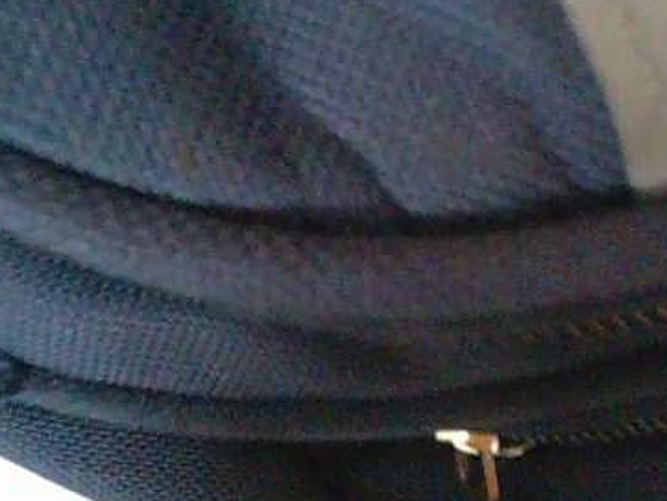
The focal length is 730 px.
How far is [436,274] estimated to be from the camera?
0.220 ft

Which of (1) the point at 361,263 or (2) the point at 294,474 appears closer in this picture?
(1) the point at 361,263

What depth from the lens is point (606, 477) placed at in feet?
0.28

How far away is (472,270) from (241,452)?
0.142 ft

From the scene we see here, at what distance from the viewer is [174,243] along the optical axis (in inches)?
2.85

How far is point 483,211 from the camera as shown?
0.07m

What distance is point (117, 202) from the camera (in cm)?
7.4

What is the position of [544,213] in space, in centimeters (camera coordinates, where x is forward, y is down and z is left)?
(6.6, -0.3, -1.9)

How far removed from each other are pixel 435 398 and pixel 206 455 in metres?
0.03

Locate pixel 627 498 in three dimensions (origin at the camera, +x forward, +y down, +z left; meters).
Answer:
(0.084, 0.030, -0.036)

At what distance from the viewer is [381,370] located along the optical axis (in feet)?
0.26

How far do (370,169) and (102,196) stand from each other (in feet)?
0.09

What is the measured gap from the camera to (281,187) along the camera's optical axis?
0.229 ft

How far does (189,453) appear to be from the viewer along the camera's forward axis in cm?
9.3
